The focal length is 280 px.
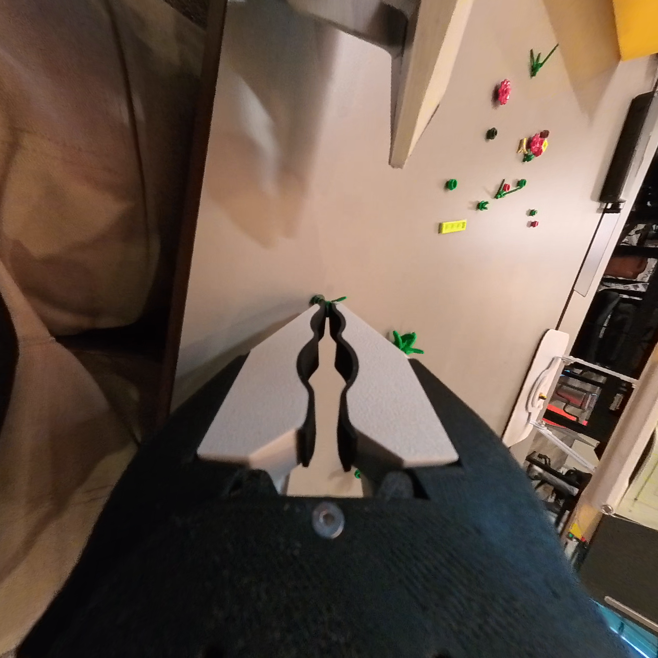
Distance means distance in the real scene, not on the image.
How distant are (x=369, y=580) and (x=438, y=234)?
0.727 feet

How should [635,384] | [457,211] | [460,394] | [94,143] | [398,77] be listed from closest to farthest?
[398,77] < [94,143] < [457,211] < [460,394] < [635,384]

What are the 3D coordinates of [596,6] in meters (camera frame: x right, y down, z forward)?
(0.244, -0.294, 0.252)

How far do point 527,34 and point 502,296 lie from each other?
220 mm

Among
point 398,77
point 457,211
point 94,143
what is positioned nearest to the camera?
point 398,77

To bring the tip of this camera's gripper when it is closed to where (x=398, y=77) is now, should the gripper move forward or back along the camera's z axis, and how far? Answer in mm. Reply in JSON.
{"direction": "back", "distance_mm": 52}

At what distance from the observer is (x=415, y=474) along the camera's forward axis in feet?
0.20

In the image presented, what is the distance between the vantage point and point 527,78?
0.736 feet

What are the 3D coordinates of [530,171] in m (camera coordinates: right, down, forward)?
(0.198, -0.154, 0.271)

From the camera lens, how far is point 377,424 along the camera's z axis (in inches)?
2.83

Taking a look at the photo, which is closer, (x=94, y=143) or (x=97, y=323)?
(x=94, y=143)

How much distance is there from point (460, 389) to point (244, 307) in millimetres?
280

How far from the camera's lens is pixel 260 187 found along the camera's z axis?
12.9 centimetres

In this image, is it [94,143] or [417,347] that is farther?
[417,347]

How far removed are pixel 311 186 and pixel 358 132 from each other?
0.138ft

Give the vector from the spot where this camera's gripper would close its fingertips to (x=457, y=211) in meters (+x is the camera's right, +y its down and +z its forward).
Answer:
(0.103, -0.080, 0.069)

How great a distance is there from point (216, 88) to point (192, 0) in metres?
0.11

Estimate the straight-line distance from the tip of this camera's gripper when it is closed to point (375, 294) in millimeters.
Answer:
54

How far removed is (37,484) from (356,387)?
7.05 inches

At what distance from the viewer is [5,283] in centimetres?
11.8

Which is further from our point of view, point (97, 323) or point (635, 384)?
point (635, 384)

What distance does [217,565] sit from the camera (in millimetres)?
44

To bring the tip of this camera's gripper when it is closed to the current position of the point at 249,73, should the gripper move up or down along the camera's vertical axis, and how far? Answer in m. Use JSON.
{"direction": "up", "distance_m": 0.090}

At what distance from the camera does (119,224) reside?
14.9cm

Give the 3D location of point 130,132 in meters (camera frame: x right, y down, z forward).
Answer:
(-0.098, -0.097, 0.137)

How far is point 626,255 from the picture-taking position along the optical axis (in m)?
1.54

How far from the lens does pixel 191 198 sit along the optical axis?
0.12 metres
